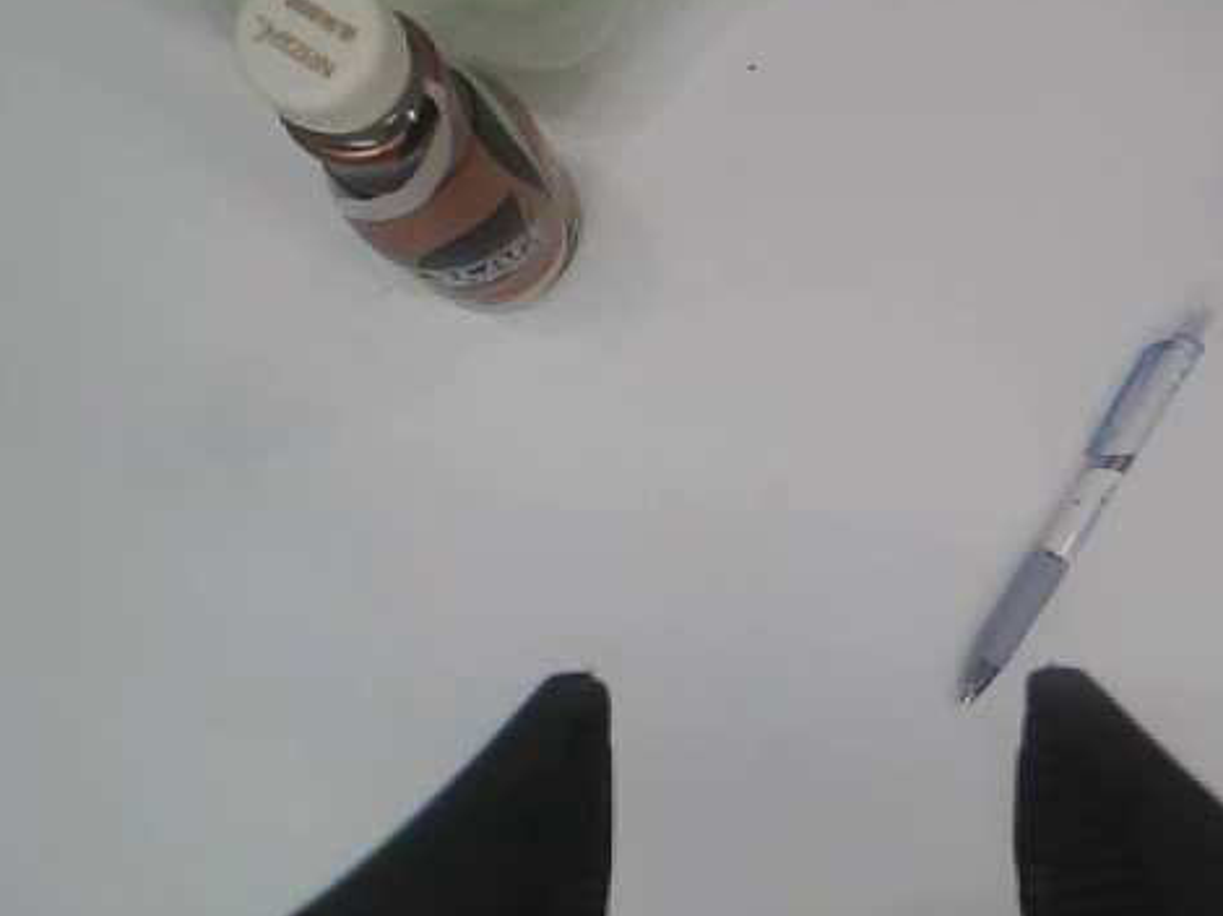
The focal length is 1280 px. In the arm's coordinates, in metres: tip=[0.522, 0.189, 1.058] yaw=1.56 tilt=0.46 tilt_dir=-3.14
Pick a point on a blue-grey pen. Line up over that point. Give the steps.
Blue-grey pen: at (1167, 363)
Where the gripper would land: (806, 607)
Gap right in the picture ≈ 0.115 m
Gap up in the picture ≈ 0.080 m
Picture right, in the arm's axes = (cos(yaw), sin(yaw)) = (cos(1.56), sin(1.56)) = (0.011, 1.000)
Picture up, in the arm's axes = (-sin(yaw), cos(yaw)) = (-1.000, 0.011)
Move = gap right * picture right + gap up * picture up = 0.115 * (0.011, 1.000) + 0.080 * (-1.000, 0.011) = (-0.079, 0.116) m
Goal = tip + move = (0.522, 0.189) + (-0.079, 0.116) = (0.443, 0.305) m
Length of the move = sqrt((-0.079)^2 + 0.116^2) = 0.140 m
Lined up already (within 0.02 m)? 0.140 >= 0.02, so no
